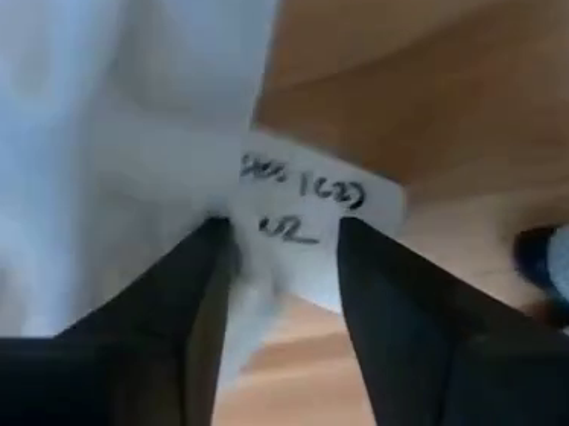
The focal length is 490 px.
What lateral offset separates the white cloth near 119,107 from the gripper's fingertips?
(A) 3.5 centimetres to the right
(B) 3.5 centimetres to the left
B

